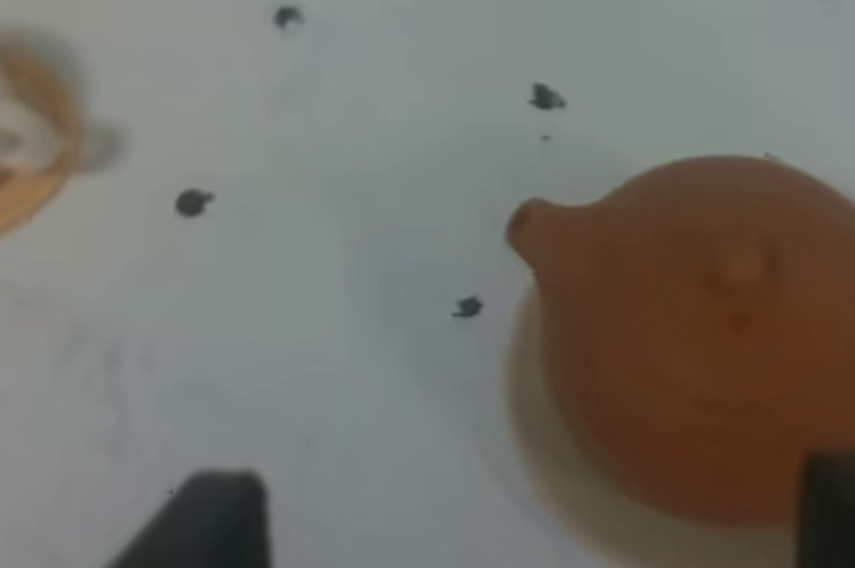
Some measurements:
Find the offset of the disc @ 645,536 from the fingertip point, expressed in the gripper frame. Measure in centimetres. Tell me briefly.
I'd say 4.0 cm right, 13.9 cm down and 18.2 cm forward.
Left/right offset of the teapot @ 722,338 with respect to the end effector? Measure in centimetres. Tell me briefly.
5.1 cm right, roughly.
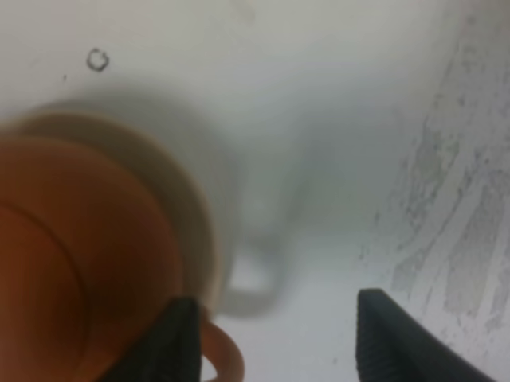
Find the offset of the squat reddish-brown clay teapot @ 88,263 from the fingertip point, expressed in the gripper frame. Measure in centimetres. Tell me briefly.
I'd say 4.7 cm left, 1.1 cm up and 0.8 cm forward.
